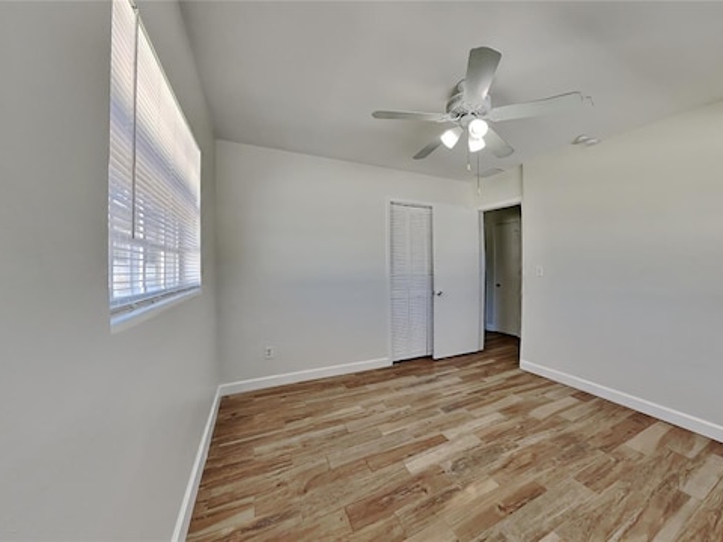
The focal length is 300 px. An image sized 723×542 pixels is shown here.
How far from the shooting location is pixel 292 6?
142 centimetres

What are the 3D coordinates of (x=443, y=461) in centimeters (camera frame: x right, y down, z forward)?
(52, 116, 178)

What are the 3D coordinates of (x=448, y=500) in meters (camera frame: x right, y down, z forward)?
(0.47, 1.18, 1.50)

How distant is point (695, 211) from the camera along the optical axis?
6.00ft

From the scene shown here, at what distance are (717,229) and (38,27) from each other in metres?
3.19

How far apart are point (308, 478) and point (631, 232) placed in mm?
2977

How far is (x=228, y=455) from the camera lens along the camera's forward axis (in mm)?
2042

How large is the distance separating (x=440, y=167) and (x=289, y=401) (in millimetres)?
2845

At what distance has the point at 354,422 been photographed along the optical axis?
7.60 ft

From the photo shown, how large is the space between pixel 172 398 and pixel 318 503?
0.90 meters

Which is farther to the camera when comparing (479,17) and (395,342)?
(395,342)

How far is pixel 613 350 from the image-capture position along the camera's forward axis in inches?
92.5

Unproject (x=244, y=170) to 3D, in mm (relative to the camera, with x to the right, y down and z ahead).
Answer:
(-1026, -928, 2990)

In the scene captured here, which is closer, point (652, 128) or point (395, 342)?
point (652, 128)

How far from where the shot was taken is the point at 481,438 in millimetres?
1967

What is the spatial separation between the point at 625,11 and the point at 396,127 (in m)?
1.51

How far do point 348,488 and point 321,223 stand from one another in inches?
91.3

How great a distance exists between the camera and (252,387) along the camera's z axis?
3.02 m

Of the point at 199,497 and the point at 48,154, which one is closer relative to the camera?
the point at 48,154

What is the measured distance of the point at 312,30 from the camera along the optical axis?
60.7 inches

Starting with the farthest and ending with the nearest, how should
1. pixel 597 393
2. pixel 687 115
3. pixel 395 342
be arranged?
pixel 395 342, pixel 597 393, pixel 687 115

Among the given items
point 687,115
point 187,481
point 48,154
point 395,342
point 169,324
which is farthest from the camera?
point 395,342

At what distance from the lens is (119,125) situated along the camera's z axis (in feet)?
3.06
